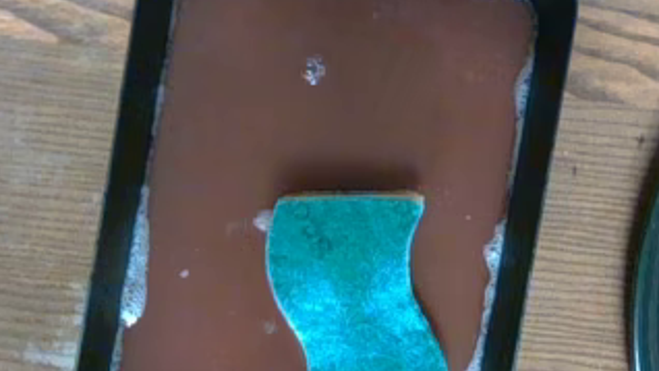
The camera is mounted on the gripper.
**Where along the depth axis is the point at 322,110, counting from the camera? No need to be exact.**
The camera sees the point at 322,110 at a depth of 326 mm.

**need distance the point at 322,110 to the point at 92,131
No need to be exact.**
The 3D distance between the point at 322,110 and the point at 92,131 comes to 109 mm.

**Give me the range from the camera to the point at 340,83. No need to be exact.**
In this image, the depth of the point at 340,83 is roughly 327 mm.

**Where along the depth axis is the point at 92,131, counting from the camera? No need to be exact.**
The point at 92,131 has a depth from the camera of 329 mm.

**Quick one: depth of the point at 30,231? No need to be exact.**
The distance between the lens and the point at 30,231 is 327 mm.

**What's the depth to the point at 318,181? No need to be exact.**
The camera is separated from the point at 318,181 by 325 mm.

